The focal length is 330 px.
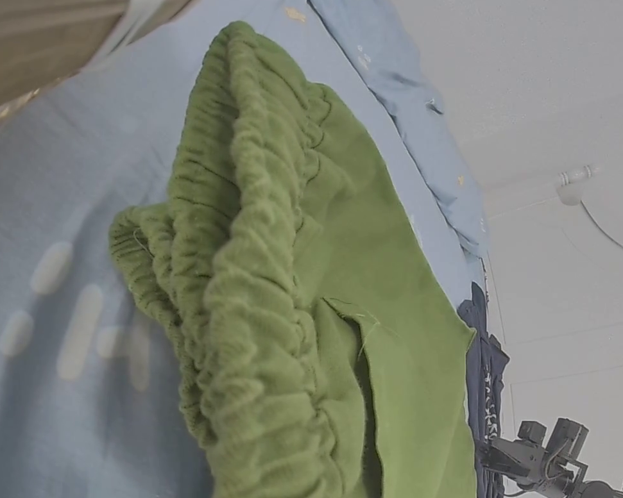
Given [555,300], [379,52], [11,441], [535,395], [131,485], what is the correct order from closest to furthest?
[11,441], [131,485], [379,52], [535,395], [555,300]

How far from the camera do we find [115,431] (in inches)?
3.03

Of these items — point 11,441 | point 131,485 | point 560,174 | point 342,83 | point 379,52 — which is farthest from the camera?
point 560,174

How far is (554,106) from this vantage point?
1.479 metres

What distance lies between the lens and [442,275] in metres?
0.539

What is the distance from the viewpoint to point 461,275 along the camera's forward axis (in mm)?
725

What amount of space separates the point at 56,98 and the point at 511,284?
128.0 cm

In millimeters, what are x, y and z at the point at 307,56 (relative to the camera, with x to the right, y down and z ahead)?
(-2, -199, 327)

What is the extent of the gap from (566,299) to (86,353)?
49.04 inches

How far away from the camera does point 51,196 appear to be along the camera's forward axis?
8.3cm

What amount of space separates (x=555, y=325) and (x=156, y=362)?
1.177 meters

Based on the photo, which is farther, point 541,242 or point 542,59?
point 542,59

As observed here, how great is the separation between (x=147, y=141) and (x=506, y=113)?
1914 millimetres

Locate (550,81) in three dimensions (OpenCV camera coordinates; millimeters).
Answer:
(1153, -852, 1387)

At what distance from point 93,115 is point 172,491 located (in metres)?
0.134

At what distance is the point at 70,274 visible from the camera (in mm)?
82

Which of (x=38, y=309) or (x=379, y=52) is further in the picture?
(x=379, y=52)

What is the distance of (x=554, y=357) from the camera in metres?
0.859

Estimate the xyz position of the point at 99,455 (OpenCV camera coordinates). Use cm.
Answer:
(-6.0, 5.6, 7.0)

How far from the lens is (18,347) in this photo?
0.063 metres

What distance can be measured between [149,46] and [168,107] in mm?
38

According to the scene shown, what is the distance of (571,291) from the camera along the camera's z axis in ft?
3.078

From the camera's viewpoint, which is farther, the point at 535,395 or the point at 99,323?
the point at 535,395
